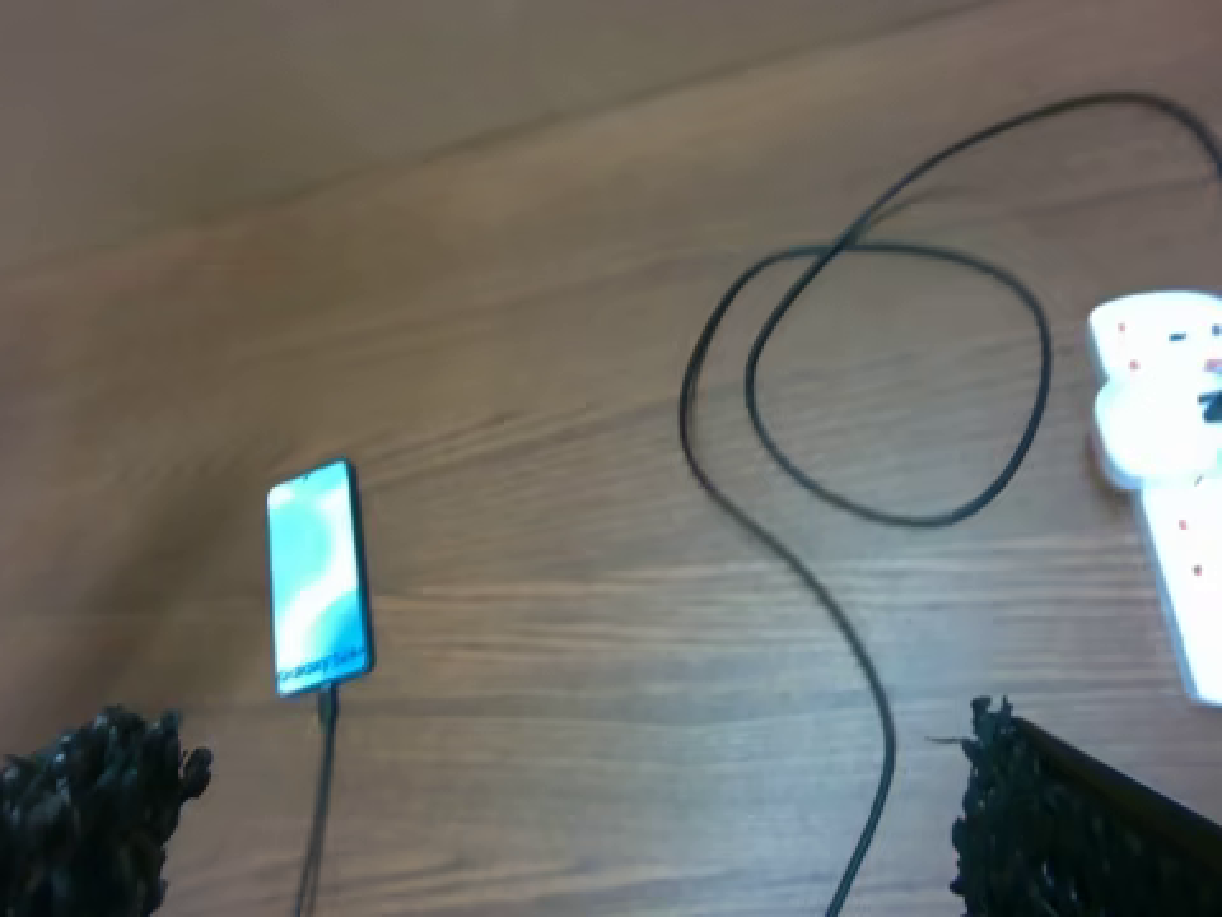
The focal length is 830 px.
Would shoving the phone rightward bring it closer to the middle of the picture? Yes
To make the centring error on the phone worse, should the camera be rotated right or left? Right
